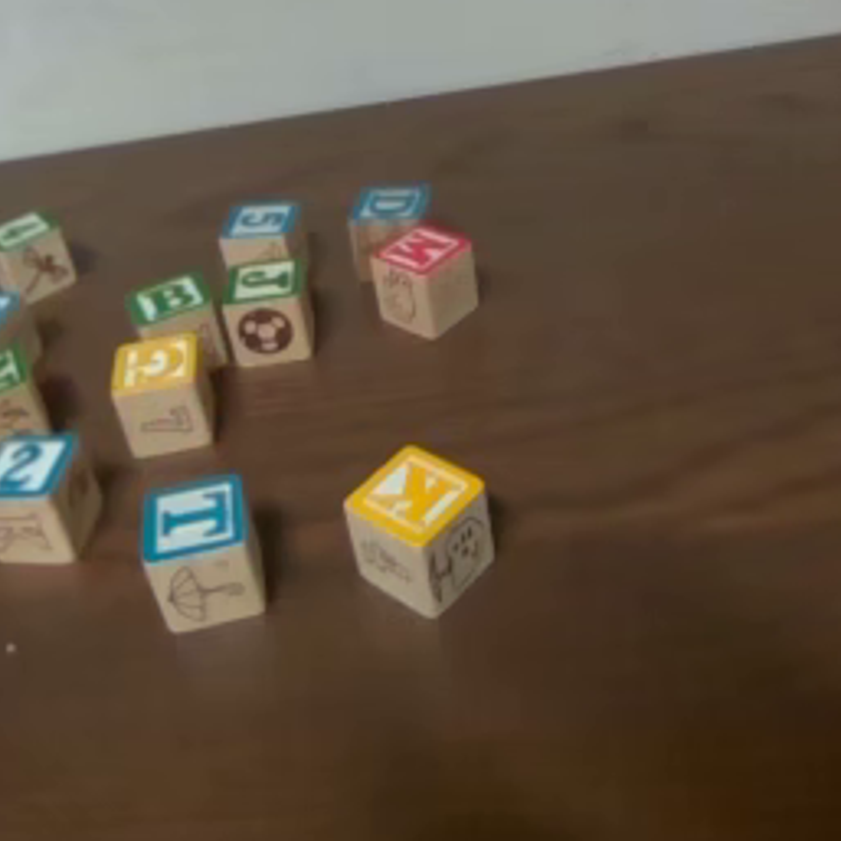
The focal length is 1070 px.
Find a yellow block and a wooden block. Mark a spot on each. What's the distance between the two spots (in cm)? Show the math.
Yellow block: at (417, 489), depth ≈ 29.9 cm
Wooden block: at (31, 489), depth ≈ 33.0 cm
Offset in the image plane ≈ 11.8 cm
Depth offset = 33.0 - 29.9 = 3.1 cm
Straight-line distance = sqrt(offset in the image plane^2 + depth offset^2) = sqrt(11.8^2 + 3.1^2) = 12.2 cm
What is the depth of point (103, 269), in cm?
50.8
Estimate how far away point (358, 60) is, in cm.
60.5
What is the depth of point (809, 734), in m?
0.247
